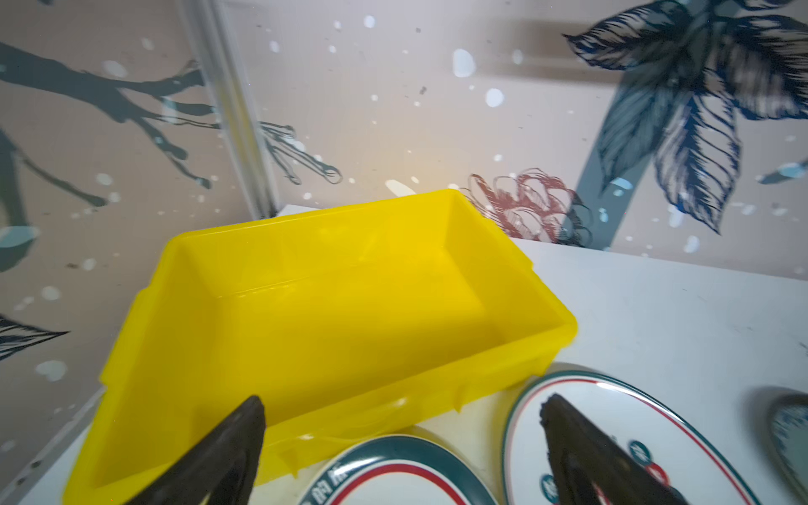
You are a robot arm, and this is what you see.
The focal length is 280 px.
Query: Would you need to subtract from the white plate near (652, 434)'s x-coordinate to reach the centre's x?
Result: yes
Query: If you cut the photo in half but wanted to keep the part of the white plate near (652, 434), which half would you keep, right or left?
Result: right
